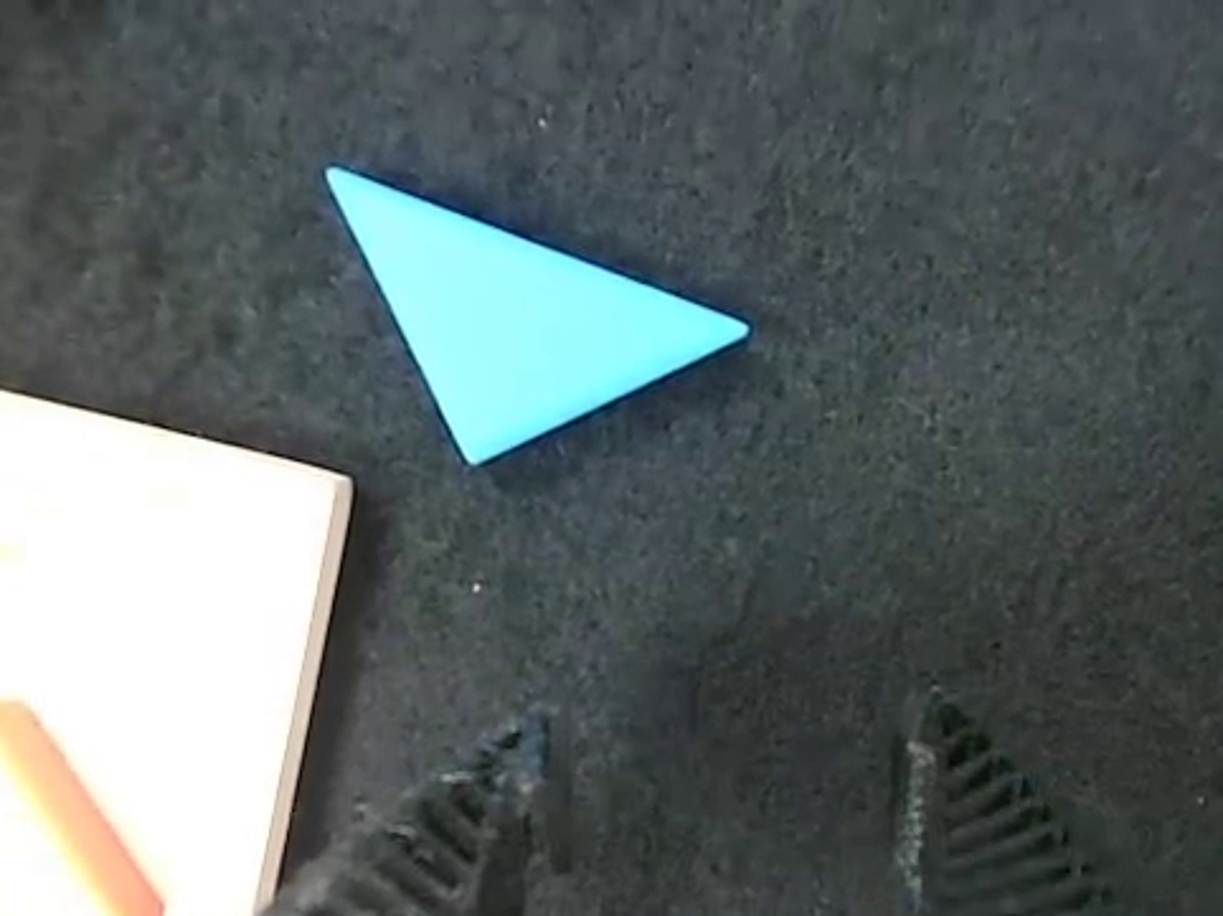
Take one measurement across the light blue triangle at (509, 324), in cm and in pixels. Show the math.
Physical span ~ 2.4 cm
Edges: (461, 452), (540, 244)
Span in the image = sqrt((540 - 461)**2 + (452 - 244)**2) = 222 px
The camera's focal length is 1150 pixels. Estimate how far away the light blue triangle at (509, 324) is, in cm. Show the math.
Depth = focal length * physical span / span in the image = 1150 * 2.4 / 222 = 12.4 cm
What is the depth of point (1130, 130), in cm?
13.3
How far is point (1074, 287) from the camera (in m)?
0.135
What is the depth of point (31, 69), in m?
0.127
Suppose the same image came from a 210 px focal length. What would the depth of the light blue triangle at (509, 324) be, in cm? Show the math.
Depth = focal length * physical span / span in the image = 210 * 2.4 / 222 = 2.3 cm
